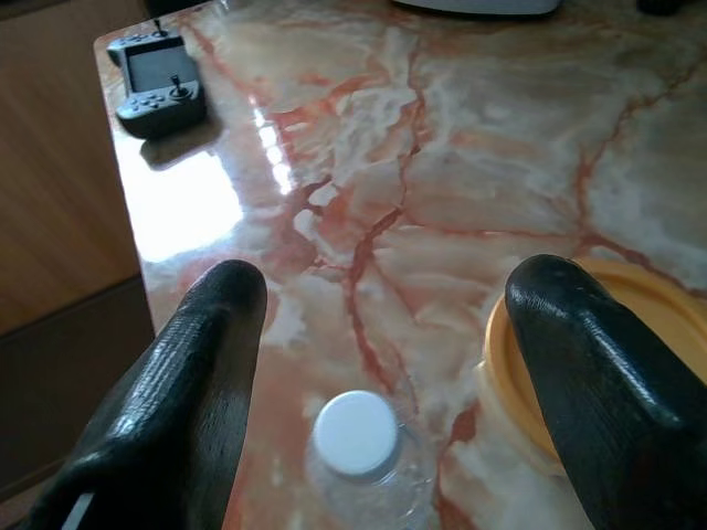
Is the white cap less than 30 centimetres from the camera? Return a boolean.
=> True
